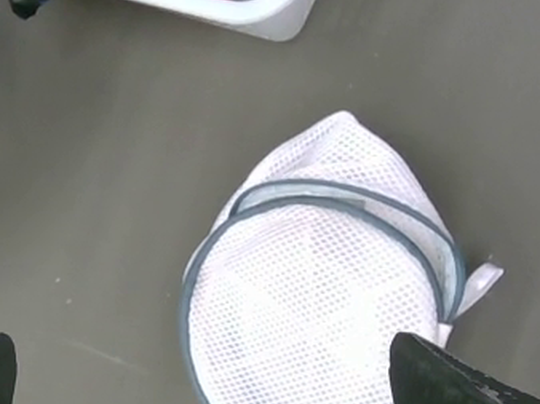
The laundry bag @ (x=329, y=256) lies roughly 0.234 m from the fingertips.
